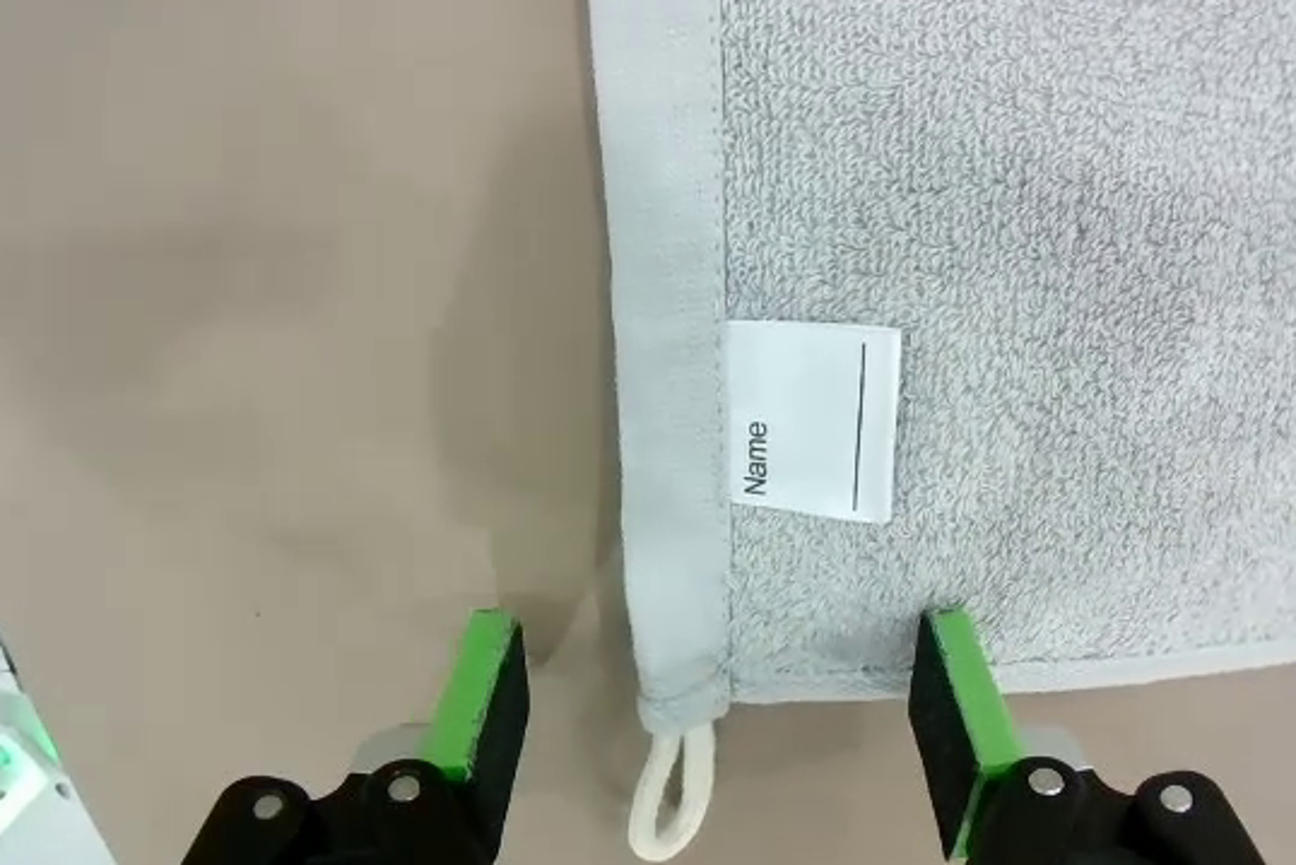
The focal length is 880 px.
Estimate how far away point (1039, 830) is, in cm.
9.1
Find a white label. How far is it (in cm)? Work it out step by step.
Pixel: (808, 422)
Edge pixels: (726, 416), (894, 425)
Size in pixels = √((894 - 726)² + (425 - 416)²) = 168 px
True size ≈ 2.7 cm
Distance from the camera = focal length × true size / size in pixels = 880 × 2.7 / 168 = 14.1 cm
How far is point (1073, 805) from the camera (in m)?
0.095
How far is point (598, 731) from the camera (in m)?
0.166
